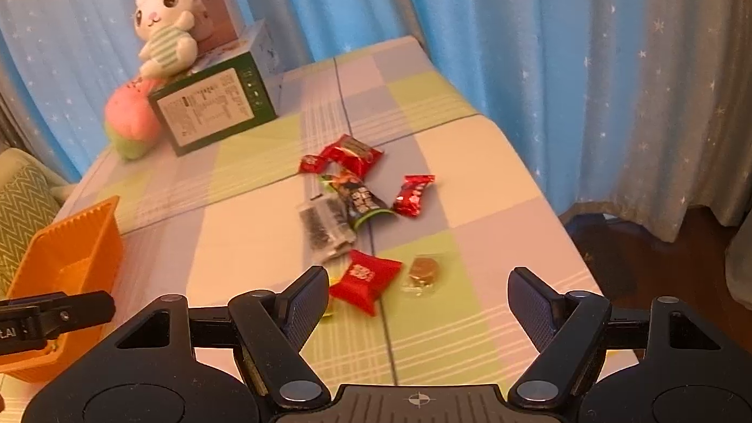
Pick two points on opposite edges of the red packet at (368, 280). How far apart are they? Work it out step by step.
Physical span ≈ 3.7 cm
Opposite edges: (347, 268), (385, 290)
Span in pixels = √((385 - 347)² + (290 - 268)²) = 44 px
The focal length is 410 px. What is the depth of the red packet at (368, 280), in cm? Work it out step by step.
Distance = focal length × physical span / span in pixels = 410 × 3.7 / 44 = 34.5 cm
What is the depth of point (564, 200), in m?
1.224
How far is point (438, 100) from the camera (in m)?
0.581
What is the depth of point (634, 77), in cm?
93.1
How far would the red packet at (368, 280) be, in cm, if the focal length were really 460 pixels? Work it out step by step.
Distance = focal length × physical span / span in pixels = 460 × 3.7 / 44 = 38.7 cm
